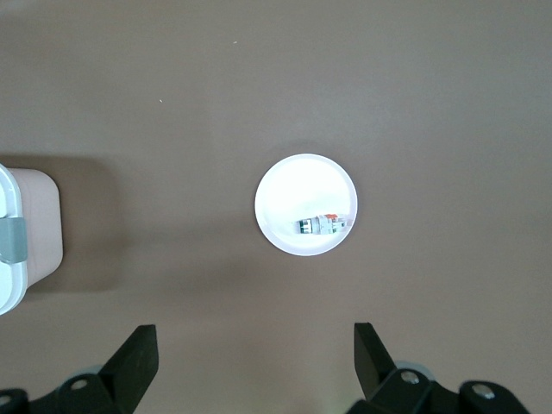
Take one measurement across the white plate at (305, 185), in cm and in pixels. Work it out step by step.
Real span ≈ 18.5 cm
Edge pixels: (270, 241), (342, 169)
Apparent span = √((342 - 270)² + (241 - 169)²) = 102 px
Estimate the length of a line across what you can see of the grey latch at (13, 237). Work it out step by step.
Real span ≈ 6.5 cm
Edge pixels: (13, 217), (13, 263)
Apparent span = 263 - 217 = 46 px
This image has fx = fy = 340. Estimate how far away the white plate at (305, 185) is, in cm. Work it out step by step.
Depth = focal length · real span / apparent span = 340 · 18.5 / 102 = 61.7 cm
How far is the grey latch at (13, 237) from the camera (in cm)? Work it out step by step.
Depth = focal length · real span / apparent span = 340 · 6.5 / 46 = 48.0 cm
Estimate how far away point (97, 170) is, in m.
0.61
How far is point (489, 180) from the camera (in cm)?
61.6
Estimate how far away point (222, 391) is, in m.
0.66
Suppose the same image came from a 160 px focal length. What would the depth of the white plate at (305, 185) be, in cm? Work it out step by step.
Depth = focal length · real span / apparent span = 160 · 18.5 / 102 = 29.0 cm
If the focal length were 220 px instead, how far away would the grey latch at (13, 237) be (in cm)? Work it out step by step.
Depth = focal length · real span / apparent span = 220 · 6.5 / 46 = 31.1 cm
